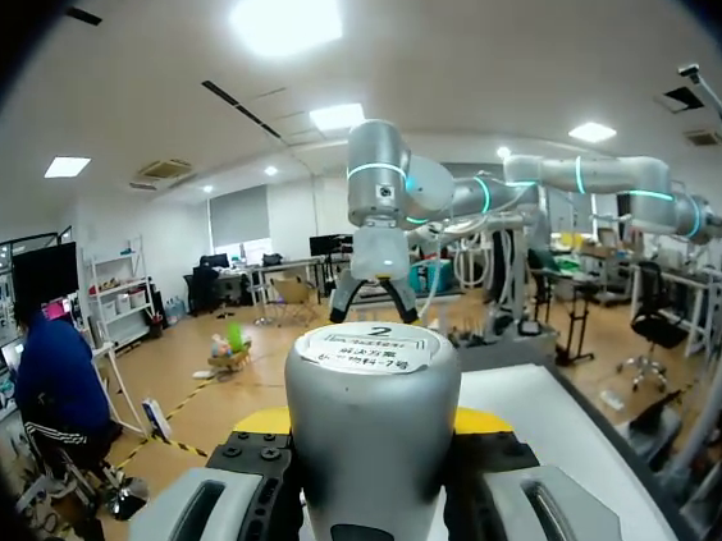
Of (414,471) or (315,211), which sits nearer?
(414,471)

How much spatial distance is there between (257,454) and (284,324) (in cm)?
401.7

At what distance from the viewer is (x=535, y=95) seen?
2.08 m

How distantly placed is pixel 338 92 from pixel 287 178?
3027 mm

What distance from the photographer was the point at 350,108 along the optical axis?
105.91 inches

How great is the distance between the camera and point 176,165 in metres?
3.11

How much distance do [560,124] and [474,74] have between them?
72.69 inches

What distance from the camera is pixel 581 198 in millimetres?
3595

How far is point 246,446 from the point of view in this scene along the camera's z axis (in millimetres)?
68

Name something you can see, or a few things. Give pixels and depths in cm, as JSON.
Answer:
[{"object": "probe", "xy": [371, 462], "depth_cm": 5.9}]

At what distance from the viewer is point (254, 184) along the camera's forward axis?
196.94 inches

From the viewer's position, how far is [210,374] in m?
2.31

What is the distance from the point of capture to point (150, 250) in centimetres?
386.1

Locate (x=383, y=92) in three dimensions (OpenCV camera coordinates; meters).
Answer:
(0.204, -1.901, 2.427)

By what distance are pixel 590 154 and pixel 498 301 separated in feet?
13.14

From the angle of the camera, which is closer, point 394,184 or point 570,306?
point 394,184

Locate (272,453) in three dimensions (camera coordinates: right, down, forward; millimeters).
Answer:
(-29, 55, 66)

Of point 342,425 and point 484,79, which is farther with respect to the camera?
point 484,79
